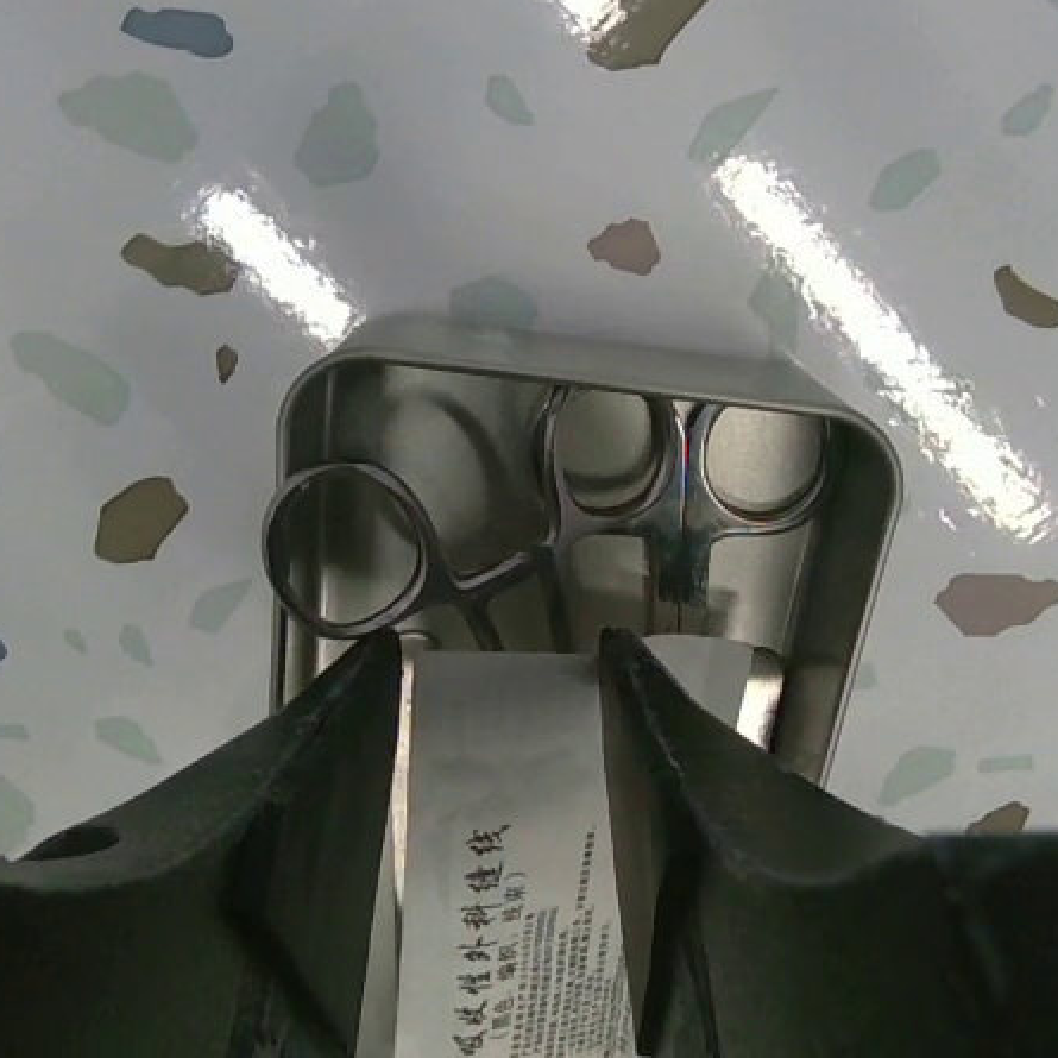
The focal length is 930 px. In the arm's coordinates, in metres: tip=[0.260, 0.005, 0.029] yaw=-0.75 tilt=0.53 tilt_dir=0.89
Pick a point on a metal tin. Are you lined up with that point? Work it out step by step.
Metal tin: at (429, 398)
Going straight down, the gripper lands at: (501, 648)
Error right in the image: about -0.013 m
Error up in the image: about 0.036 m
Image right, in the arm's axes = (cos(yaw), sin(yaw)) = (cos(-0.75), sin(-0.75)) = (0.732, -0.682)
Image up, in the arm's axes = (-sin(yaw), cos(yaw)) = (0.682, 0.732)
Move = error right * image right + error up * image up = -0.013 * (0.732, -0.682) + 0.036 * (0.682, 0.732) = (0.015, 0.035) m
Target = tip + move = (0.260, 0.005) + (0.015, 0.035) = (0.275, 0.040) m
Length of the move = sqrt(0.015^2 + 0.035^2) = 0.038 m
Lined up (within 0.02 m)? 0.038 >= 0.02, so no
